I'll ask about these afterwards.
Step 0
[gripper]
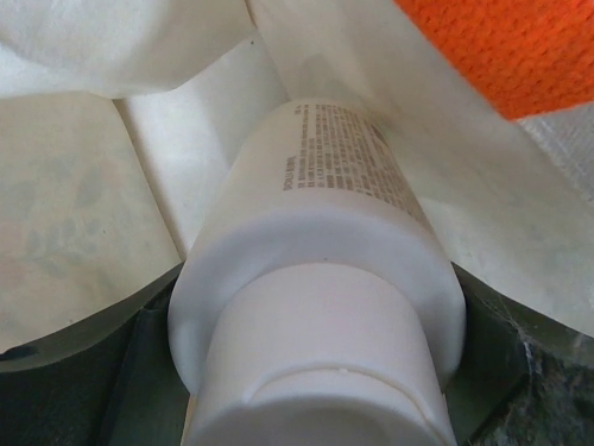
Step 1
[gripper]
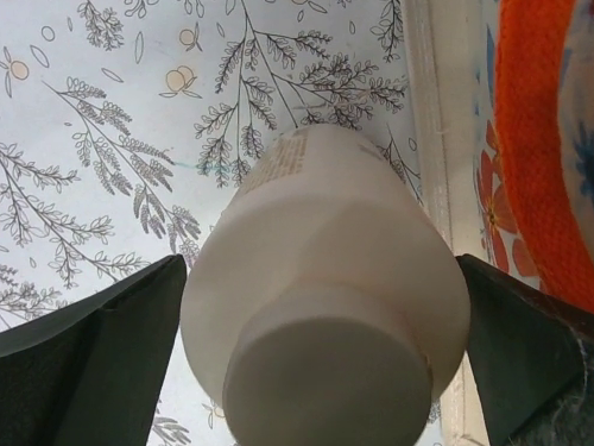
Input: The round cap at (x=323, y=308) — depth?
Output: 3.2 inches.
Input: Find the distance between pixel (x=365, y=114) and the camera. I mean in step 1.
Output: 8.6 inches.
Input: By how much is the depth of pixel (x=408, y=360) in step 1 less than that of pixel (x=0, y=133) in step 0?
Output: 4.3 inches.
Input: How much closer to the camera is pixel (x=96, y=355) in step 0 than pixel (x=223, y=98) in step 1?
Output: 5.5 inches.
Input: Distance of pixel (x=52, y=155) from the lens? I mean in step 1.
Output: 9.2 inches.
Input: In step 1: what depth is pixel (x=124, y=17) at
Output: 8.3 inches.
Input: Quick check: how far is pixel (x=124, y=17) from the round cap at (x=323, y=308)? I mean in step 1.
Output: 7.4 inches.
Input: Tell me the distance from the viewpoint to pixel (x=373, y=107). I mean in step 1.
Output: 8.5 inches.
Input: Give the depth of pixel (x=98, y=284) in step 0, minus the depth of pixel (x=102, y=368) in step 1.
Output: 4.9 inches.
